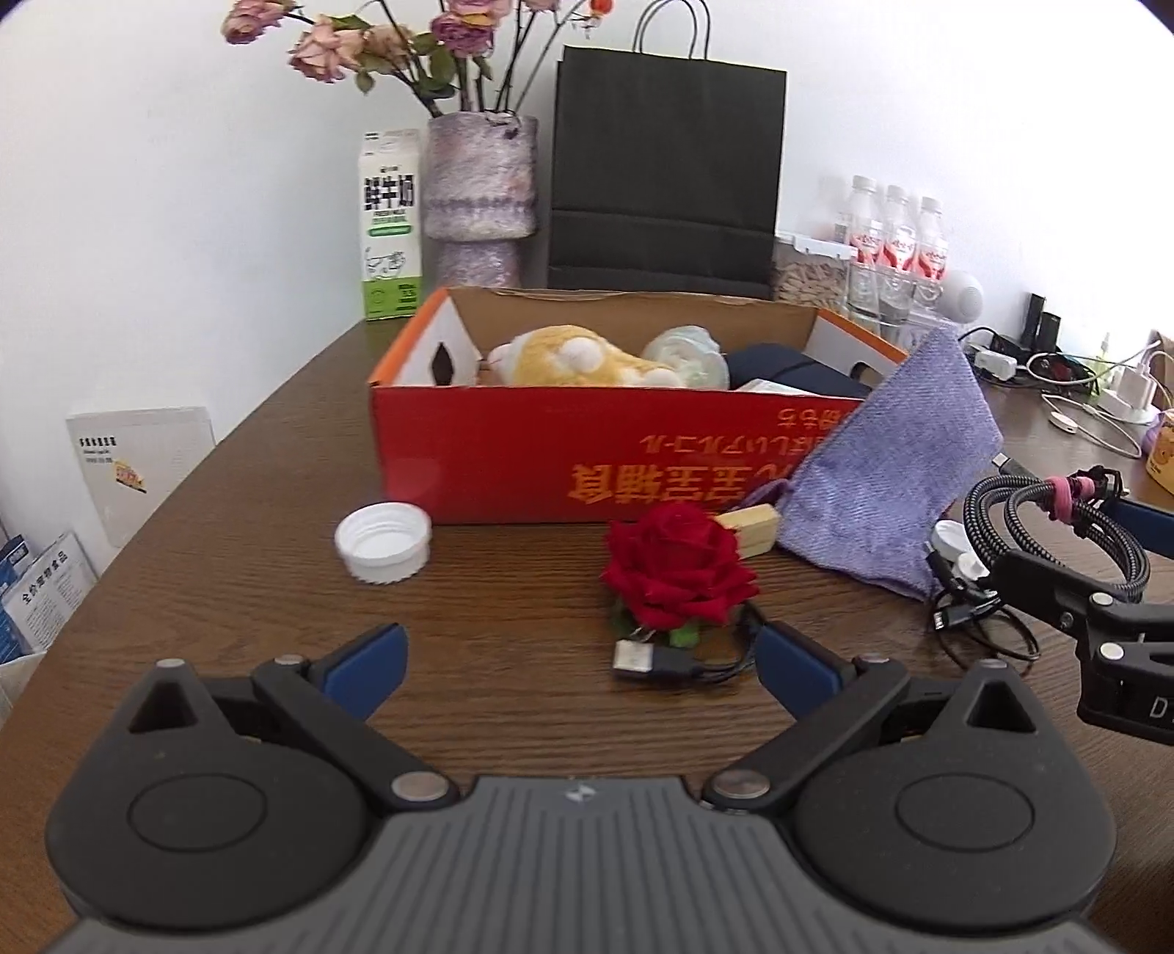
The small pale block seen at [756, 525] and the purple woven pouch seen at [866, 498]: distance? 75 mm
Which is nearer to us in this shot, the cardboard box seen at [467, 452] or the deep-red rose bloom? the deep-red rose bloom
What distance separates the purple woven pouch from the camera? 263 mm
